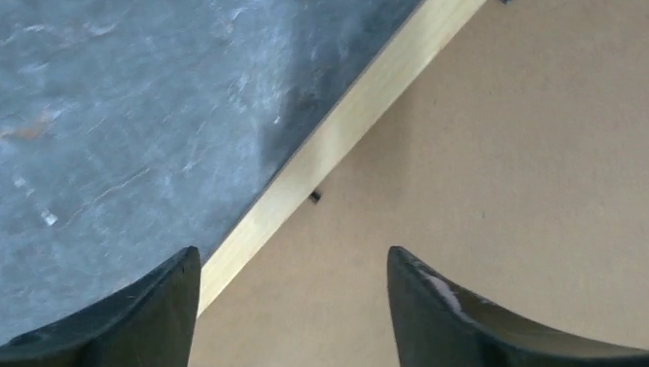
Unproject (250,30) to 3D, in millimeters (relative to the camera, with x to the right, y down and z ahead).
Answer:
(-29, -60, 166)

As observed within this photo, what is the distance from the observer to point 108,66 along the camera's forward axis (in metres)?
0.18

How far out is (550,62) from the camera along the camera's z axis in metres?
0.16

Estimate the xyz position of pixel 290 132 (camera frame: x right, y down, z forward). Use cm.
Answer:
(-1.5, -2.1, 18.1)

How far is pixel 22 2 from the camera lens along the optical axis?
6.79 inches

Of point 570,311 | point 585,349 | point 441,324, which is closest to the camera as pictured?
point 585,349

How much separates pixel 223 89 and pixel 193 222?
0.226ft

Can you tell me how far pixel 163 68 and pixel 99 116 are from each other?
4.1 cm

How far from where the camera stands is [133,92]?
182mm

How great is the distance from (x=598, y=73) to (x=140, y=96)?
7.11 inches

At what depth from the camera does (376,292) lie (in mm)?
207

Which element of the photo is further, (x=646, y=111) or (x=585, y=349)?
(x=646, y=111)

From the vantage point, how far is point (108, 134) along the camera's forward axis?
0.19 meters

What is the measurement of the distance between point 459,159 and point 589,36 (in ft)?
0.20

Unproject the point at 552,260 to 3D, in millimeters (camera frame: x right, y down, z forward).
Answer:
(99, 34, 187)

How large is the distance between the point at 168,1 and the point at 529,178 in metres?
0.16

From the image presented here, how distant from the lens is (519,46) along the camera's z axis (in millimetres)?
158

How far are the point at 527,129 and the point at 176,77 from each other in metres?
0.14

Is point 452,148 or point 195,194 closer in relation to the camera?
point 452,148

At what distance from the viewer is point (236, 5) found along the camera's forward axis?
0.536 feet

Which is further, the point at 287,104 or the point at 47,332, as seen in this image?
the point at 287,104

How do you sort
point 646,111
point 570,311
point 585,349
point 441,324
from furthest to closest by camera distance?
point 570,311 → point 646,111 → point 441,324 → point 585,349

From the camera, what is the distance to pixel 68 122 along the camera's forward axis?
0.19m
